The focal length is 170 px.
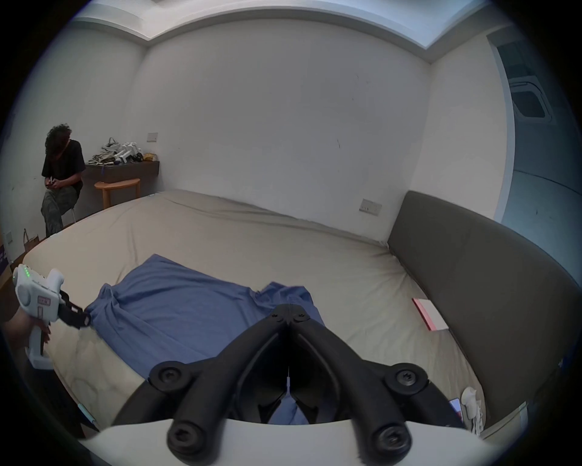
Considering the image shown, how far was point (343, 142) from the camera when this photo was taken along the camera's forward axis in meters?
1.12

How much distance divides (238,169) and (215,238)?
0.72 metres

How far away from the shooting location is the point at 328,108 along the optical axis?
1.04 meters

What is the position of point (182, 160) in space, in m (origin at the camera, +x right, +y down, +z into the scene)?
(-0.996, -0.669, 1.283)

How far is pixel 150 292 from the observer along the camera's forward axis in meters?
0.39

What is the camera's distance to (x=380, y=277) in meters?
0.81

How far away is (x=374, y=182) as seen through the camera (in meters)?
1.20

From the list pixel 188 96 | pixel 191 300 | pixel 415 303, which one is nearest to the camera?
pixel 191 300

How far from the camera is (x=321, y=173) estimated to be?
1.23m

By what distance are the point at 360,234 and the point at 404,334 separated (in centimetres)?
98.4

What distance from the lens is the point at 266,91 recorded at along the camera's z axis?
102.7 centimetres

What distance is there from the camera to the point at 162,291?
409mm

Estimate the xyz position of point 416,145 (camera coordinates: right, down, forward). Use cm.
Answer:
(101.3, -71.5, 103.4)

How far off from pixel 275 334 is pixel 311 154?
128.8 centimetres

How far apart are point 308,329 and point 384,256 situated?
1.20 meters

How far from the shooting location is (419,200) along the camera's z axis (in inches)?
37.87

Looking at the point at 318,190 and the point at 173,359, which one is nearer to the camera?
the point at 173,359

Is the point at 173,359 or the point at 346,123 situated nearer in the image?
the point at 173,359

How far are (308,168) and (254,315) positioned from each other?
1.08m

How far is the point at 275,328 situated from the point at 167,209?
1.18 metres

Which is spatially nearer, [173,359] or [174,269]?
[173,359]

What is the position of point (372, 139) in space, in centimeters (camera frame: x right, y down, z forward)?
(61.4, -71.0, 108.4)

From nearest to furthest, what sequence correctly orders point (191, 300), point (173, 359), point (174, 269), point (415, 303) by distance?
point (173, 359) < point (191, 300) < point (174, 269) < point (415, 303)
